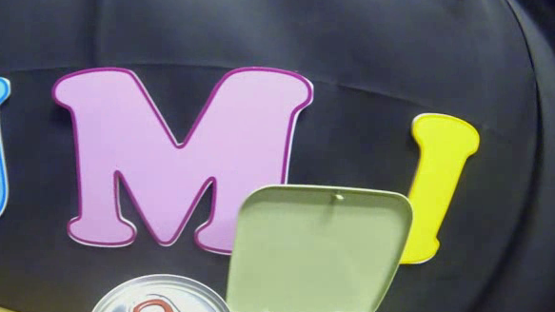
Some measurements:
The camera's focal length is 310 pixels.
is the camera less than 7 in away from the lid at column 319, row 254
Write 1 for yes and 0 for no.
0

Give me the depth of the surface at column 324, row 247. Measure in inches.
12 in

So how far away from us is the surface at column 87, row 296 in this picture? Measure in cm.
43 cm

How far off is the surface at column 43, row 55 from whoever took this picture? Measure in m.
0.32 m

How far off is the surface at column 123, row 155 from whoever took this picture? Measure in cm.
37 cm

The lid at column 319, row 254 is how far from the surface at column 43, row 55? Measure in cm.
45 cm

